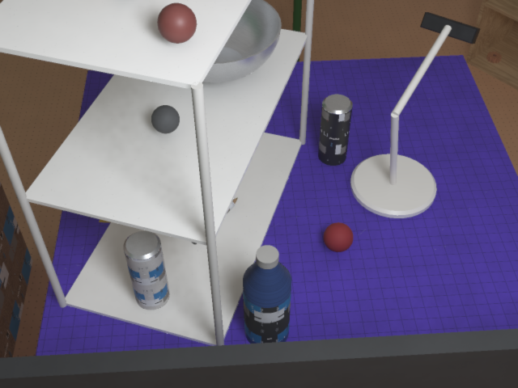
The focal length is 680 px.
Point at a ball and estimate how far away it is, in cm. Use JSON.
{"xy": [176, 23], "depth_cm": 66.6}
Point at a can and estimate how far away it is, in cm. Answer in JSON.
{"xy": [146, 269], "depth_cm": 96.4}
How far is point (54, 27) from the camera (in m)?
0.717
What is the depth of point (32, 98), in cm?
246.5
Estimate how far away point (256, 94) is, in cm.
101.9
